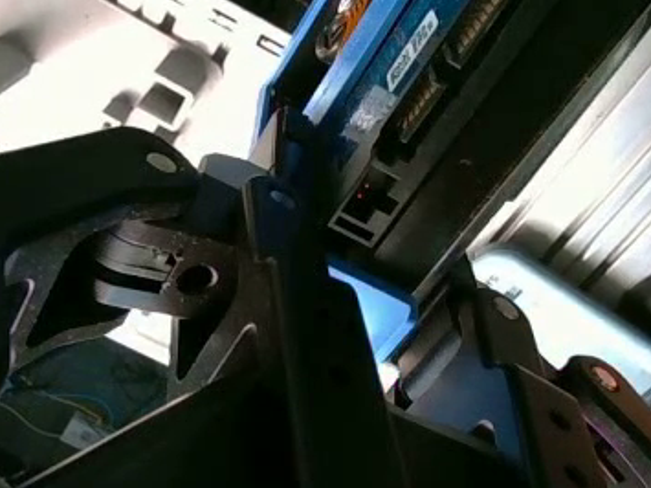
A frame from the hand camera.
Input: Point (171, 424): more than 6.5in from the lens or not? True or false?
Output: false
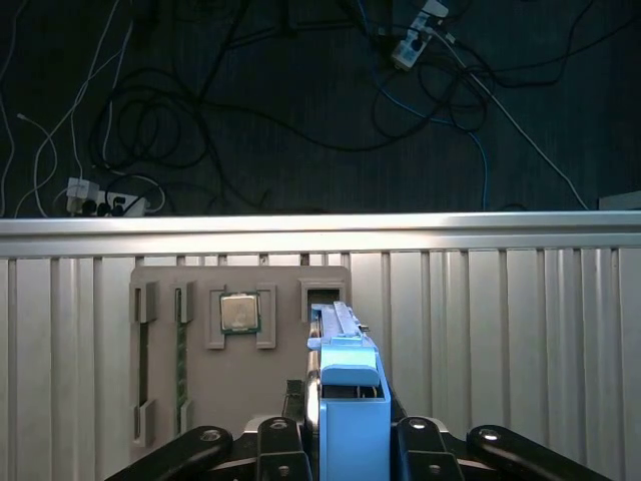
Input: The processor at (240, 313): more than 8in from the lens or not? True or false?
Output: true
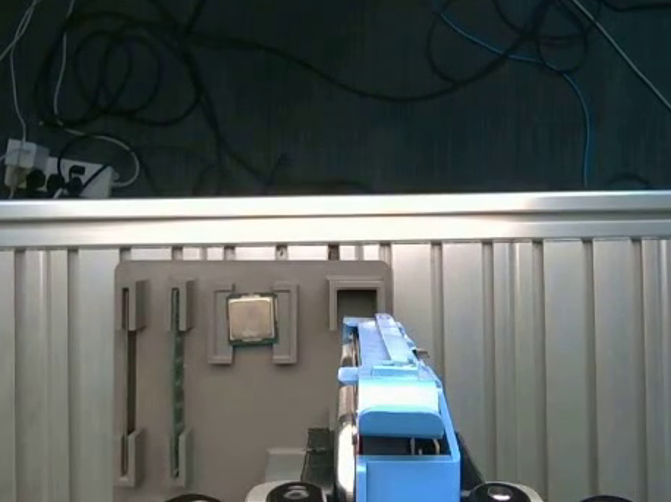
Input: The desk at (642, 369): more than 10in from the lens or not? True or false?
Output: true
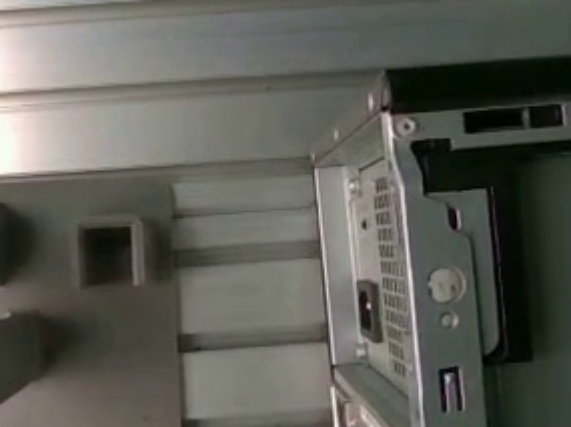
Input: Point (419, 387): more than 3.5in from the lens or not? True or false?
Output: true
